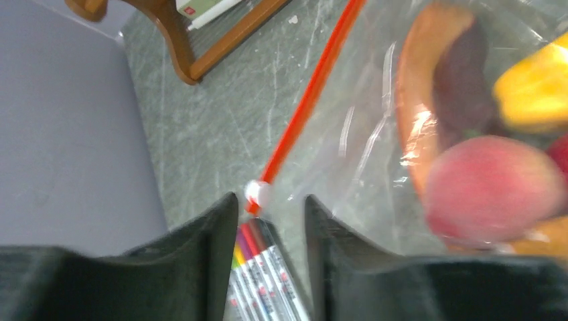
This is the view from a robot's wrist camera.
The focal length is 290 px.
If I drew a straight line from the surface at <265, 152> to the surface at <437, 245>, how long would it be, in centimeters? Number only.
21.5
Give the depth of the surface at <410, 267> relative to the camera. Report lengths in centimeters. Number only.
3.3
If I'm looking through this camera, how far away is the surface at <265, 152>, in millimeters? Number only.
369
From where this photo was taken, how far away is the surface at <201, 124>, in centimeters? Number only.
43.5
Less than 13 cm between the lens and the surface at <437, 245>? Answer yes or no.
no
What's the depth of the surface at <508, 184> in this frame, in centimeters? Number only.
16.4
